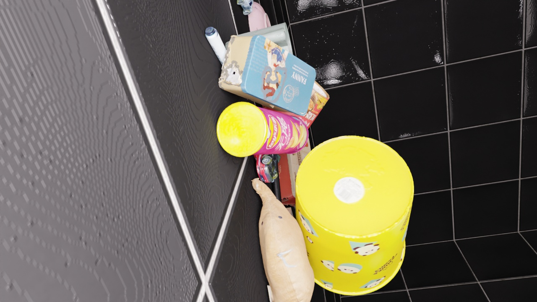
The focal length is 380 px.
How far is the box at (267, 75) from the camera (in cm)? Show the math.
Edges: (225, 57), (312, 92)
Real size across the view: about 14.9 cm
Size in the image = sqrt((312 - 225)^2 + (92 - 57)^2) = 94 px
Depth = focal length * real size / size in the image = 380 * 14.9 / 94 = 60.2 cm
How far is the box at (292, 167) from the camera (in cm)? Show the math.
Edges: (307, 139), (288, 204)
Real size across the view: about 16.1 cm
Size in the image = sqrt((307 - 288)^2 + (204 - 139)^2) = 68 px
Depth = focal length * real size / size in the image = 380 * 16.1 / 68 = 90.0 cm
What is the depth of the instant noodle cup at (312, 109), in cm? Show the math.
Edges: (280, 112), (317, 82)
Real size across the view: about 11.0 cm
Size in the image = sqrt((317 - 280)^2 + (112 - 82)^2) = 48 px
Depth = focal length * real size / size in the image = 380 * 11.0 / 48 = 87.1 cm
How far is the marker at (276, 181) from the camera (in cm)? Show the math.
Edges: (276, 154), (278, 199)
Real size across the view: about 9.9 cm
Size in the image = sqrt((278 - 276)^2 + (199 - 154)^2) = 45 px
Depth = focal length * real size / size in the image = 380 * 9.9 / 45 = 83.6 cm
